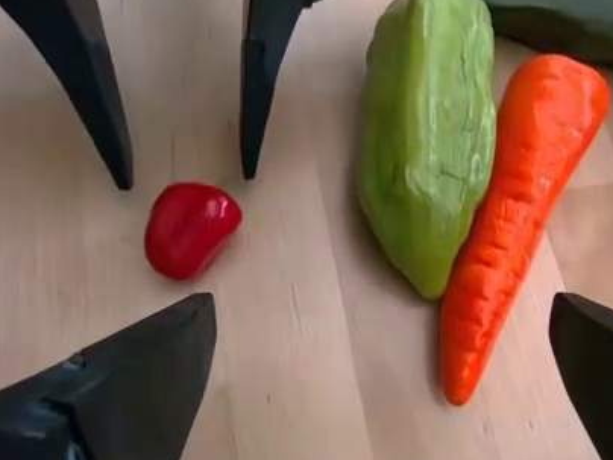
Input: If a grasp were aimed at the exact centre of this view, on which side of the gripper would the carrot be, right or left?
Output: right
Input: To list the pale green gourd after the carrot when naming things across the image from one edge to the other, which edge, right or left, do you begin at?
Output: right
